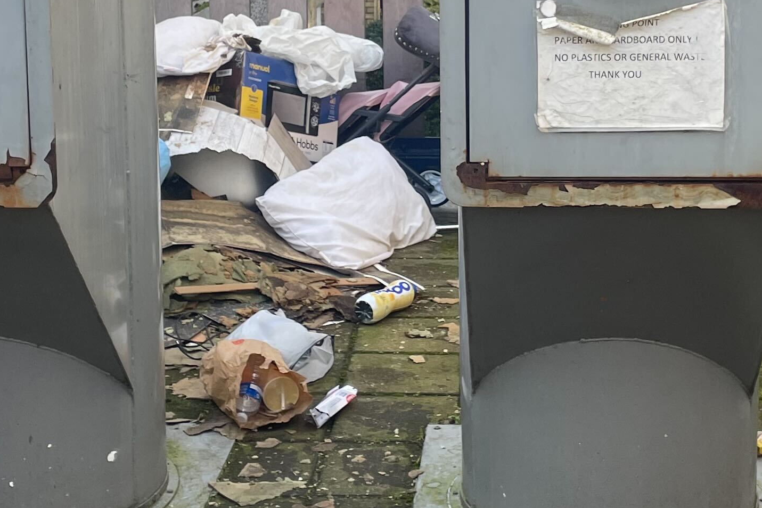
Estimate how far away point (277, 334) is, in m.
4.67
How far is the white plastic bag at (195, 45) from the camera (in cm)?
606.6
